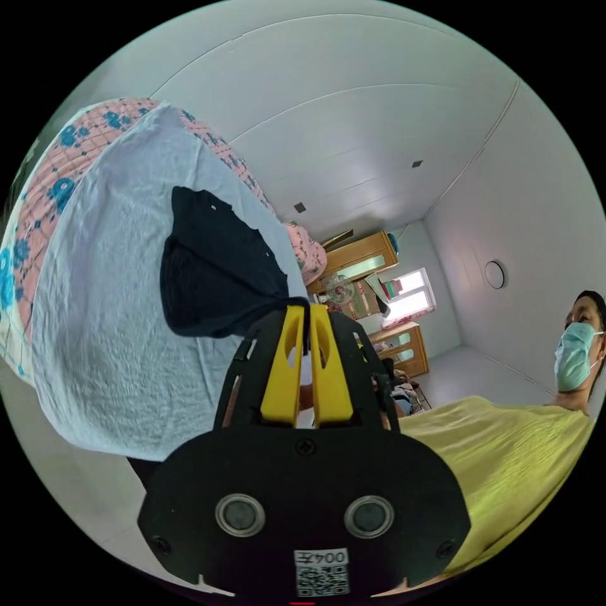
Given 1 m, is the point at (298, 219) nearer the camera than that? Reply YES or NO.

NO

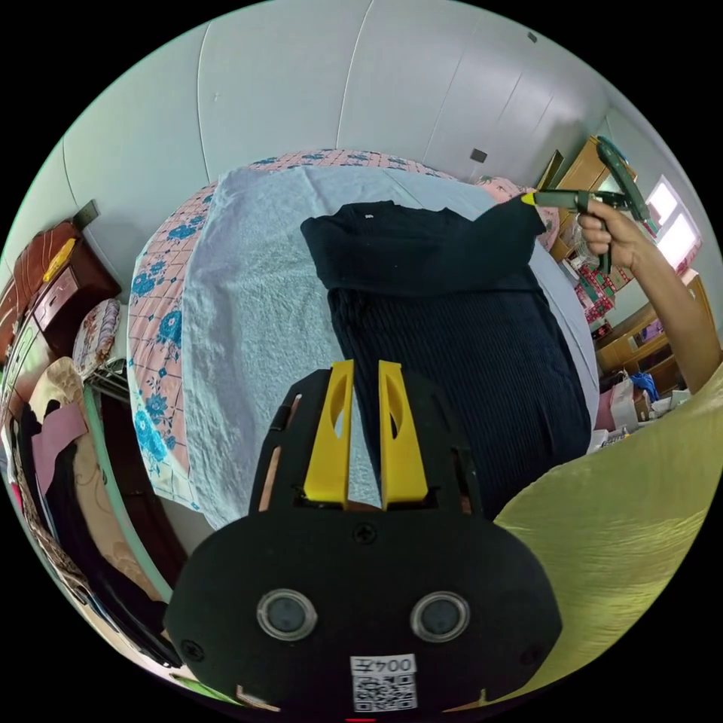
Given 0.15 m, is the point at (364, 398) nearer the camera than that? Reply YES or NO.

NO

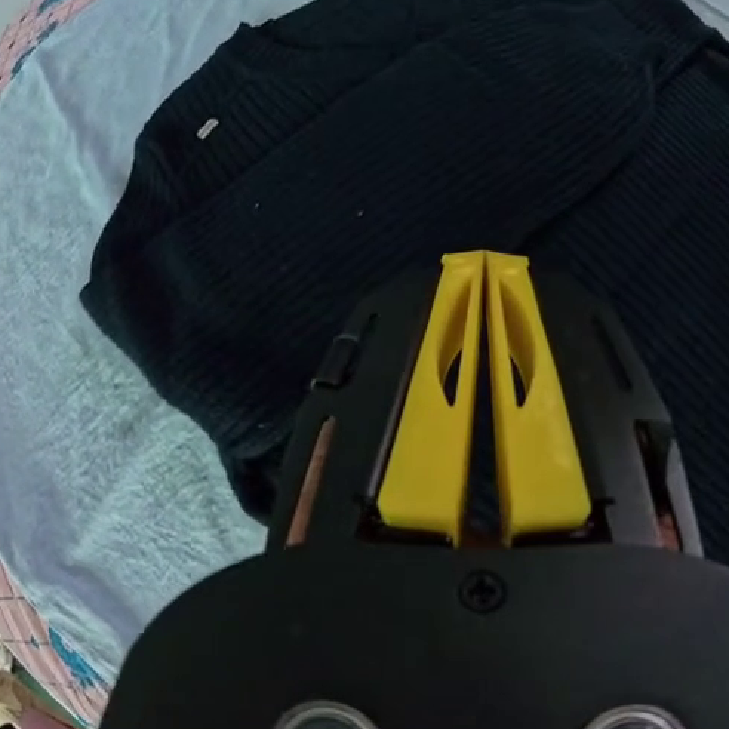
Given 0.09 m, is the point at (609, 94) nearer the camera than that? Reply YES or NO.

NO

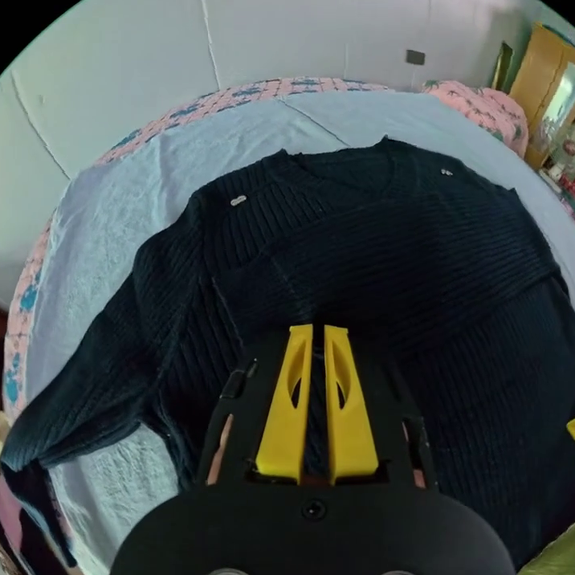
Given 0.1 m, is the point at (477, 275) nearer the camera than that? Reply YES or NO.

NO

